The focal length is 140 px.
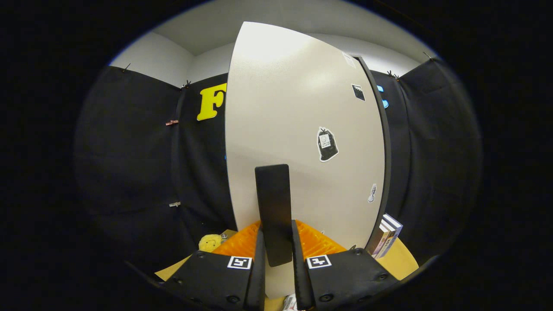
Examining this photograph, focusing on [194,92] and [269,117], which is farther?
[194,92]

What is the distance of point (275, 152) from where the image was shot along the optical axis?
0.503ft

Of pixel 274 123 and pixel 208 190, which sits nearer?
pixel 274 123

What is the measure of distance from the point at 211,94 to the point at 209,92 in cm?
2.8

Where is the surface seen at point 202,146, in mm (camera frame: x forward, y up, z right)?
(592, 78, -363)

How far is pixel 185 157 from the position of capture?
601 millimetres

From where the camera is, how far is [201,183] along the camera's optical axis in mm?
593

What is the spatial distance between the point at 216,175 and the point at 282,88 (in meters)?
0.559

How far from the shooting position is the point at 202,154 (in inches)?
23.17

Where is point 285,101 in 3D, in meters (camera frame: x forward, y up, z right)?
(0.154, 0.080, 0.006)

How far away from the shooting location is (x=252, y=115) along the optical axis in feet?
0.480

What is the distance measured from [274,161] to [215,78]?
0.718 metres

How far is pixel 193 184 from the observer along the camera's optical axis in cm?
60.3

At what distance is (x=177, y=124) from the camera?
1.970 ft

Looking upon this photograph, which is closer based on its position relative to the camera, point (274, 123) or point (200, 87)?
point (274, 123)

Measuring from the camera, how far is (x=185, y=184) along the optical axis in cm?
60.6

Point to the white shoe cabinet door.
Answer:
(298, 108)

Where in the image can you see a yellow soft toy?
(210, 242)

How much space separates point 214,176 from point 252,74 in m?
0.559
